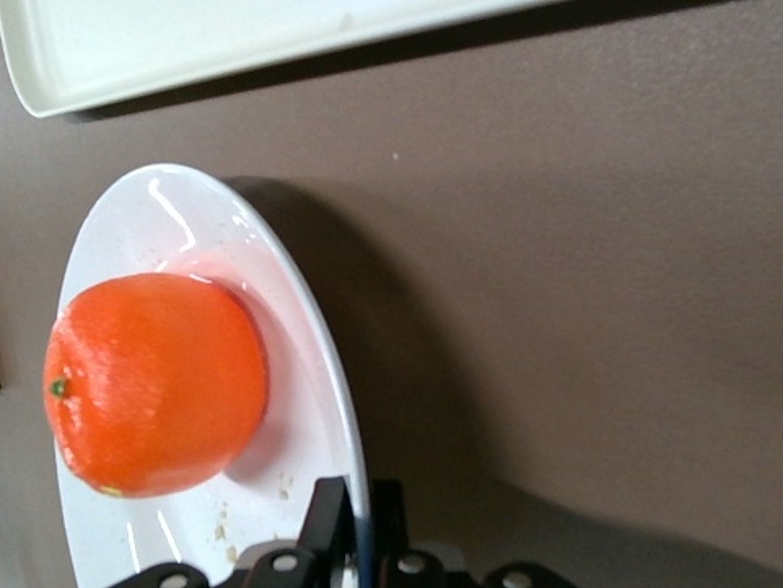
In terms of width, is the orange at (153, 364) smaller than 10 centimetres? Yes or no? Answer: Yes
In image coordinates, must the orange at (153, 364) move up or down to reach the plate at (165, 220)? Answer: Up
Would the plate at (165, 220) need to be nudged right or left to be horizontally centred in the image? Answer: Right
